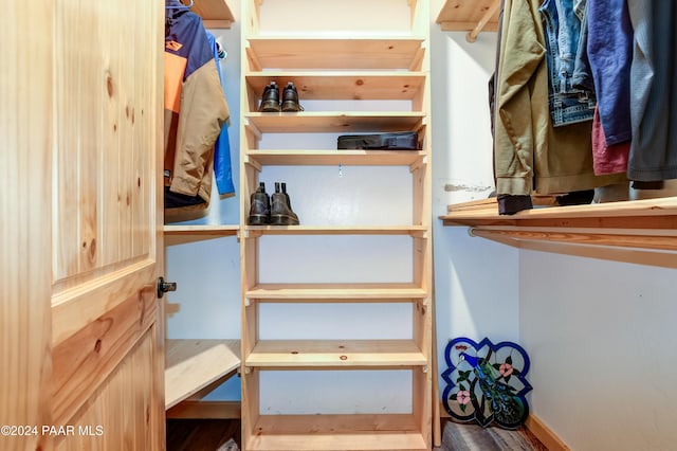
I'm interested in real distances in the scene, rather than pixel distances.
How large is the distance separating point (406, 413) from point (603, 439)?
83 cm

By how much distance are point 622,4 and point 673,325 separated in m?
0.91

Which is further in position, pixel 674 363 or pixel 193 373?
pixel 193 373

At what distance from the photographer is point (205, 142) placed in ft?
4.43

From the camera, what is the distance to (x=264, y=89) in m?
1.52

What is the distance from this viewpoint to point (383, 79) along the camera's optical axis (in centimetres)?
154

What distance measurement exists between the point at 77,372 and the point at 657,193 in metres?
1.55

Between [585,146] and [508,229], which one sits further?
[508,229]

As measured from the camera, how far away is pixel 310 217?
5.82 feet

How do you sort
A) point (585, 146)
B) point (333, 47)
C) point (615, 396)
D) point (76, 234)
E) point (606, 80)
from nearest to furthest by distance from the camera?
point (76, 234)
point (606, 80)
point (585, 146)
point (615, 396)
point (333, 47)

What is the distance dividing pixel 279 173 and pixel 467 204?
36.3 inches

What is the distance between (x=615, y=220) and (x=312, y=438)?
1.48 m

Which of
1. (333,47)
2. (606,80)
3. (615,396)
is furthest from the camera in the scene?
(333,47)

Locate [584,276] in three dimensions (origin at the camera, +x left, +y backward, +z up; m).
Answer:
(-0.97, -1.34, -0.20)

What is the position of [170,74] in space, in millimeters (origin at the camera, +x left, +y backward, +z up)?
(650, -1321, 585)

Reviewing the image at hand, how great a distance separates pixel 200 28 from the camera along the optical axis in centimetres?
141

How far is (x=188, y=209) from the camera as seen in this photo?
4.95 feet

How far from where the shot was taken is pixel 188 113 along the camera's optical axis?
1353 mm

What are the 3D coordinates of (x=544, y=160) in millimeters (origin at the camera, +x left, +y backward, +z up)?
(-575, -952, 182)

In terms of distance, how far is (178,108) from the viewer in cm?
135

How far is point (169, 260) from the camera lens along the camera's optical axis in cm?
176

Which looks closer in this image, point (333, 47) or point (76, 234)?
point (76, 234)

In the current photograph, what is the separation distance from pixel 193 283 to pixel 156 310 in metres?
0.95
